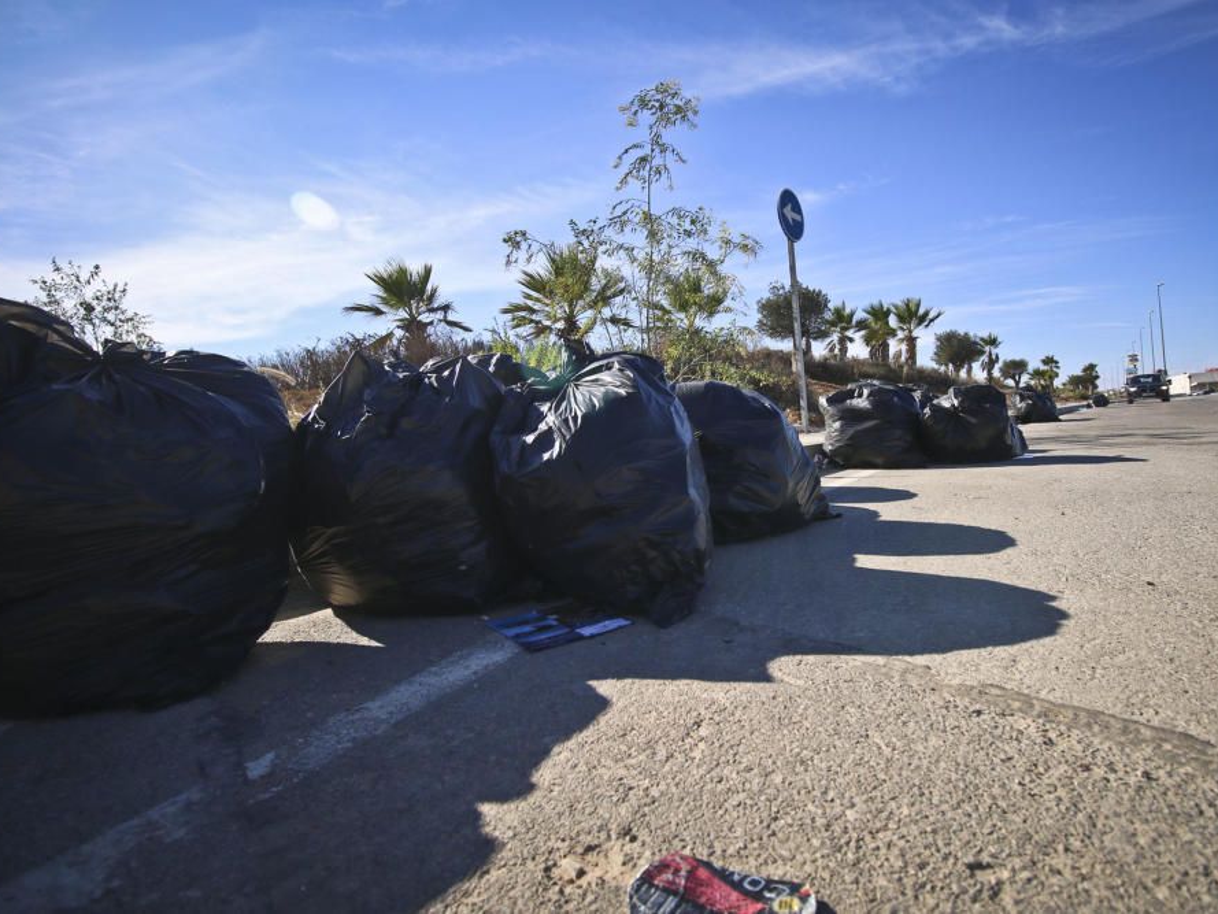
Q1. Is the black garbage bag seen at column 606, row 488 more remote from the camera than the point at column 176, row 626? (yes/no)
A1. yes

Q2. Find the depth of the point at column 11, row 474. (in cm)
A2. 227.7 centimetres

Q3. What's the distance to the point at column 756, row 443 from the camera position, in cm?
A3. 396.0 centimetres

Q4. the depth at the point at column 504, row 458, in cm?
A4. 298.2 centimetres

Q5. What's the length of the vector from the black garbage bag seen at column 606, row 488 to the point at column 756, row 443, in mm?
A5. 1254 millimetres

